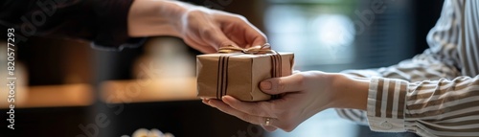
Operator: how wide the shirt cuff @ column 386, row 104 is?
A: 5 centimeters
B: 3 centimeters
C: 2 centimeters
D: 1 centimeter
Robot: A: 5 centimeters
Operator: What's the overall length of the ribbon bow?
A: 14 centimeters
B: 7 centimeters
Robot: B: 7 centimeters
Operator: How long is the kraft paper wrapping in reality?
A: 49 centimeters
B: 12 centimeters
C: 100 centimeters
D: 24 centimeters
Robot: B: 12 centimeters
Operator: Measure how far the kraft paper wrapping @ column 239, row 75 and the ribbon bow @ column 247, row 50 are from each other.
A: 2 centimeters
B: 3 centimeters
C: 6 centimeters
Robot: C: 6 centimeters
